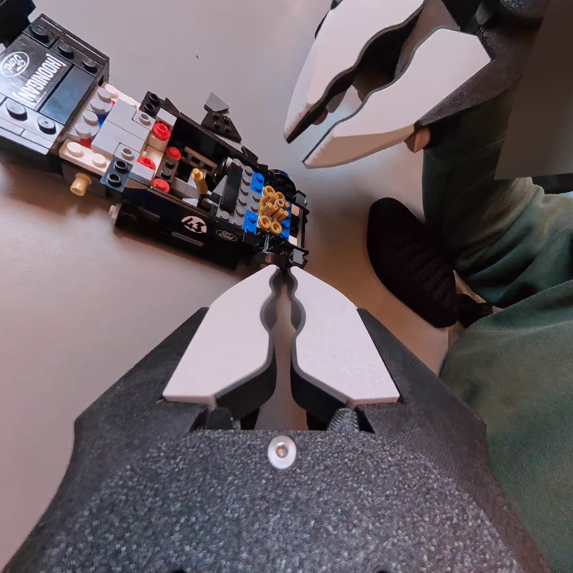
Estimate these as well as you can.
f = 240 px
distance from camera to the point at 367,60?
0.124 m
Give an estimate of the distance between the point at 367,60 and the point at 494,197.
0.227 m
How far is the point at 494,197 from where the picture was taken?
0.259 m
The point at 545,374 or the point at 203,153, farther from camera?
The point at 545,374
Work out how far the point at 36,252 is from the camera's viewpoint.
0.100 m
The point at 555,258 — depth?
0.268 m
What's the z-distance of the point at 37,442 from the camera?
0.086 m
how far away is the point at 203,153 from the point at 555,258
0.374 m
